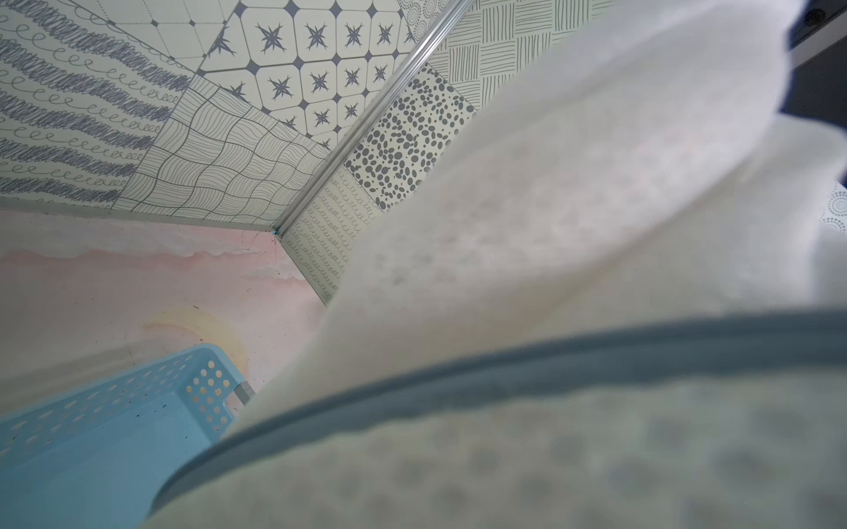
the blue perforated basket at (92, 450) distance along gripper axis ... 12.3cm.
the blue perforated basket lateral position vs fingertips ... 32.7cm left.
